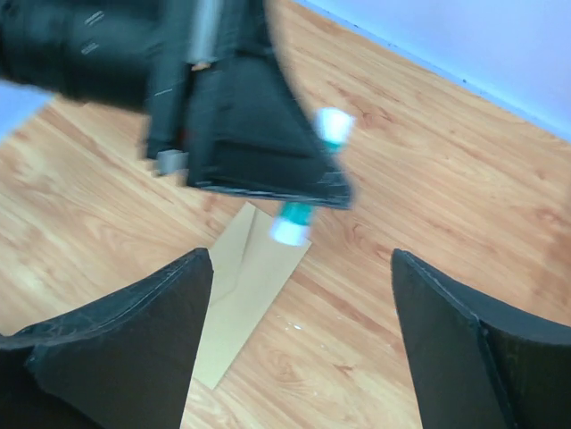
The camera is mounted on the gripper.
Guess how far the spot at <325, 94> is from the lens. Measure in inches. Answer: Looking through the camera, the spot at <325, 94> is about 25.1 in away.
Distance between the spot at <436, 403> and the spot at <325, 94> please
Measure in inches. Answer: The spot at <436, 403> and the spot at <325, 94> sit about 23.4 in from each other.
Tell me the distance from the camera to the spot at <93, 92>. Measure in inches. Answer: The z-distance from the camera to the spot at <93, 92> is 6.4 in.
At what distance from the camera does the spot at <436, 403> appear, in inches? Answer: The range from the camera to the spot at <436, 403> is 3.9 in.
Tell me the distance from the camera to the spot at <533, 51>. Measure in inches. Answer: The scene depth at the spot at <533, 51> is 21.9 in.
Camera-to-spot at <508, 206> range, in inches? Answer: The estimated depth of the spot at <508, 206> from the camera is 21.7 in.
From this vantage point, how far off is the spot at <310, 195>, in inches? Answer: The image puts the spot at <310, 195> at a depth of 7.6 in.
